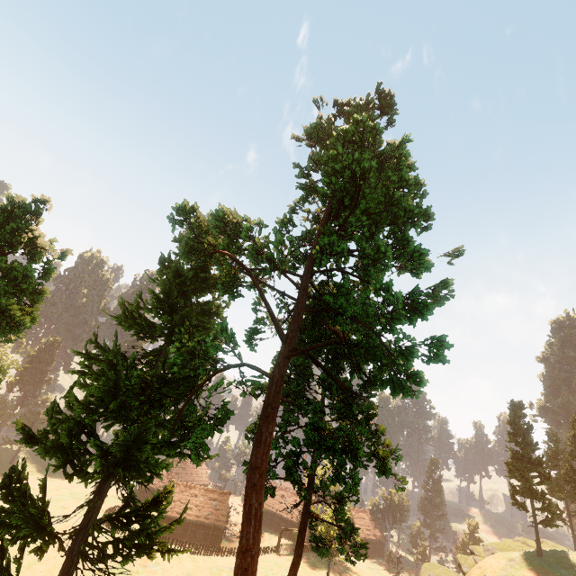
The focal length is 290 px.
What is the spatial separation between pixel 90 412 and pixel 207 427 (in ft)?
22.6

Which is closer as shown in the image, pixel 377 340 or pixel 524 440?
pixel 377 340

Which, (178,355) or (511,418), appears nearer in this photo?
(178,355)

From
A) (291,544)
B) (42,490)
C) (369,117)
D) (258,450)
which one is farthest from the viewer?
(291,544)

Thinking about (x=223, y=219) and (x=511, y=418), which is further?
(x=511, y=418)

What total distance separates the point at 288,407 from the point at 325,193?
16.6 meters

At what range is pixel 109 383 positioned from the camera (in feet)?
48.3

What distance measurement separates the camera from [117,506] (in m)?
53.5

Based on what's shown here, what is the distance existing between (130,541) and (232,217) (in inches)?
696

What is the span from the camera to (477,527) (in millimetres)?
60000

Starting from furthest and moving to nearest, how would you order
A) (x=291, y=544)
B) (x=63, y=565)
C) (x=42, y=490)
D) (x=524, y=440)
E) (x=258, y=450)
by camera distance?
1. (x=291, y=544)
2. (x=524, y=440)
3. (x=42, y=490)
4. (x=63, y=565)
5. (x=258, y=450)

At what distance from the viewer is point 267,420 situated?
12695 millimetres

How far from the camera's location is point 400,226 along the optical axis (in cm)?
1828

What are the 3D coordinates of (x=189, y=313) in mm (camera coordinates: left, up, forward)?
(6261, -1630, 18297)

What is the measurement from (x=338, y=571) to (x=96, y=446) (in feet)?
197

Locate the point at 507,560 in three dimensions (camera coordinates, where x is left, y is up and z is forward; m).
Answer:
(-23.89, -29.67, 31.39)

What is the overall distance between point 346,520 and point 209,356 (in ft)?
54.9

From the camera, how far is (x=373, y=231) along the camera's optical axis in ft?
56.5

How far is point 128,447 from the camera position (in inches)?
550

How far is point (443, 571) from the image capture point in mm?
43750

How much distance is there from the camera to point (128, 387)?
46.8ft

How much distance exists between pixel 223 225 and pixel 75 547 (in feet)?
58.9

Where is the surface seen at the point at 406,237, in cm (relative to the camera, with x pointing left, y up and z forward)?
(-719, 309, 1750)
